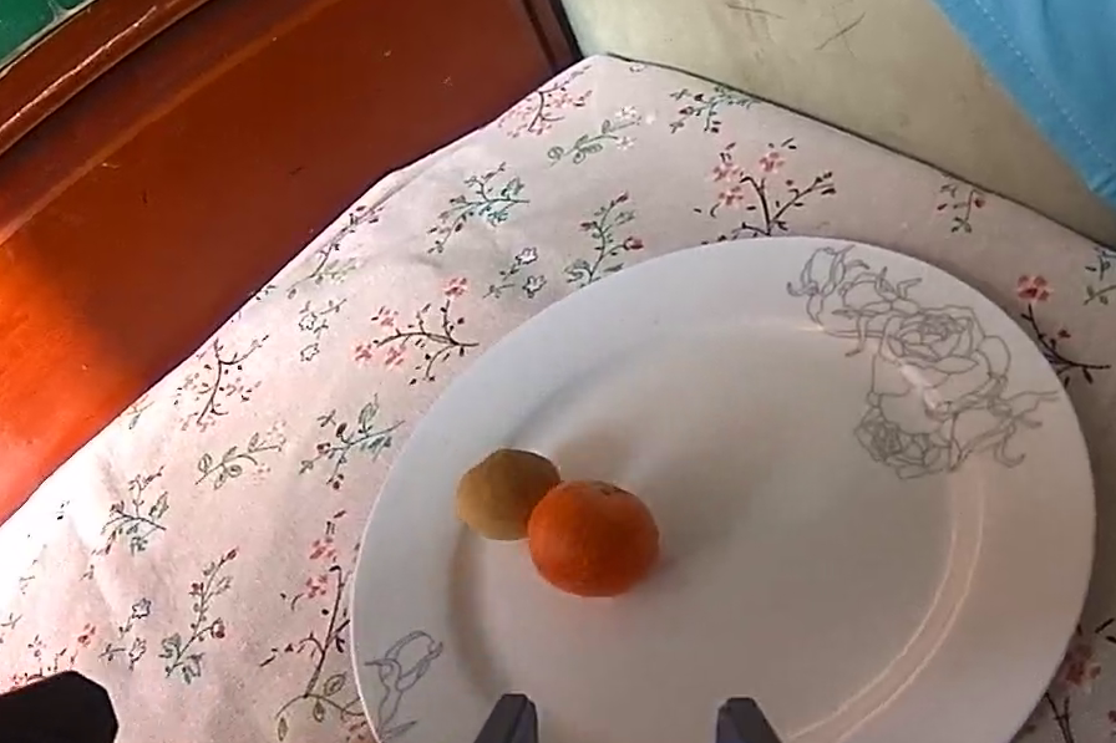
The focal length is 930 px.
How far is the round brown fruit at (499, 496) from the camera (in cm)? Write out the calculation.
True span ≈ 2.6 cm
Opposite edges: (477, 531), (528, 452)
Span in pixels = √((528 - 477)² + (531 - 452)²) = 94 px
Depth = focal length · true span / span in pixels = 930 · 2.6 / 94 = 25.7 cm
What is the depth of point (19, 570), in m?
0.364
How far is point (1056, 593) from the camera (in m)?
0.192
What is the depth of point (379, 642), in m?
0.253
